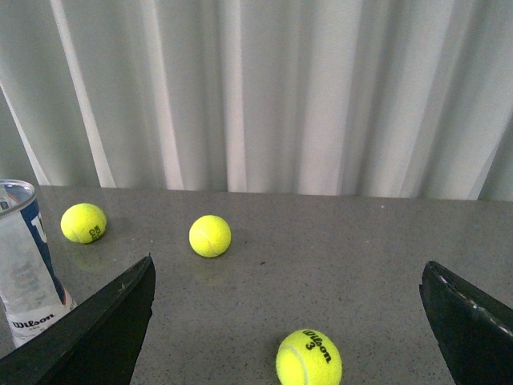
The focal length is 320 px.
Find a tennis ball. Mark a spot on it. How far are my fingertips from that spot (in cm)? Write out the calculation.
Where the fingertips would meet: pixel (281, 268), depth ≈ 10.0 cm
Tennis ball: pixel (308, 358), depth ≈ 31.3 cm
Forward = object depth - fingertip depth = 31.3 - 10.0 = 21.3 cm
Right of the fingertips ≈ 4.3 cm
Down from the fingertips ≈ 13.7 cm
Straight-line distance = sqrt(forward^2 + right^2 + down^2) = sqrt(21.3^2 + 4.3^2 + 13.7^2) = 25.7 cm
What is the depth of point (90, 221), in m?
0.541
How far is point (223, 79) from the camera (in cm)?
61.5
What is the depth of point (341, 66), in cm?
57.2
